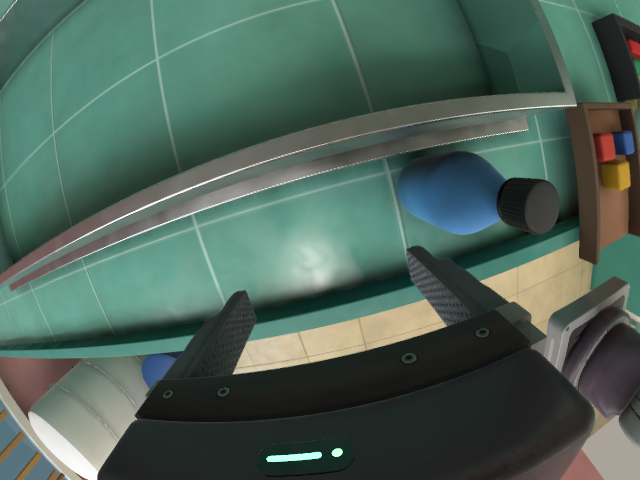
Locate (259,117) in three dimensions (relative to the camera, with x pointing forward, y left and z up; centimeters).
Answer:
(26.6, 6.3, 12.8)

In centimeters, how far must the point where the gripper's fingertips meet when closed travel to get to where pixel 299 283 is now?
12.8

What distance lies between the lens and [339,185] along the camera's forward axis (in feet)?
0.92

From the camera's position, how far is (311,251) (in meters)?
0.30

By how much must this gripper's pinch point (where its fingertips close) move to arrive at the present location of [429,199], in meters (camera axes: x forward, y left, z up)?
(0.008, -0.074, 0.061)

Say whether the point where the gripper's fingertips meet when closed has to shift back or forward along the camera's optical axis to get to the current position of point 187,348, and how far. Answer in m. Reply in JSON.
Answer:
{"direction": "back", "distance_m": 0.066}

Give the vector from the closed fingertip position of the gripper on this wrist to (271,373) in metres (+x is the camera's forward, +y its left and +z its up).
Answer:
(-0.112, 0.019, -0.006)

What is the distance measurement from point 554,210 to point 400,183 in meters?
0.17

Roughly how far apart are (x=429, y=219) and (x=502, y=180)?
3.09 inches

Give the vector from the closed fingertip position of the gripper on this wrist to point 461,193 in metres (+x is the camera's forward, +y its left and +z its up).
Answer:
(-0.022, -0.085, 0.061)

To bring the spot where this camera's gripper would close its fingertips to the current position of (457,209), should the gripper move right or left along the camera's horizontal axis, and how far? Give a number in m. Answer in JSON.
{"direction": "right", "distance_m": 0.086}

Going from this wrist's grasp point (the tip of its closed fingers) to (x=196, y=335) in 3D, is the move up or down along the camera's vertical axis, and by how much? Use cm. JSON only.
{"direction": "down", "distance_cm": 1.9}

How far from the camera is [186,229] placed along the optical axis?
0.29 meters

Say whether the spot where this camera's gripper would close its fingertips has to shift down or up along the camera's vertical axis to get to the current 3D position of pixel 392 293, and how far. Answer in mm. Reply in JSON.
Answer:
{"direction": "down", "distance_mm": 23}

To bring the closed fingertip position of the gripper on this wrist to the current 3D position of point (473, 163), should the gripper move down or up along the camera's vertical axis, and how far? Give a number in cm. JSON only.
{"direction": "up", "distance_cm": 8.3}

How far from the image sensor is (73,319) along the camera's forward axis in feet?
1.10

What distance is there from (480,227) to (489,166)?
4.2 centimetres

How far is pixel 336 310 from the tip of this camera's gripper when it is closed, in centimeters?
10.2

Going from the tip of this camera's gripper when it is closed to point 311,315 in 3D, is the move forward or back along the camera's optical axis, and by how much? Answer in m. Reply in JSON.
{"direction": "forward", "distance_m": 0.094}

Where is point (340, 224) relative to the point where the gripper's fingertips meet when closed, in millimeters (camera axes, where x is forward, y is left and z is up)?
(108, -16, 47)
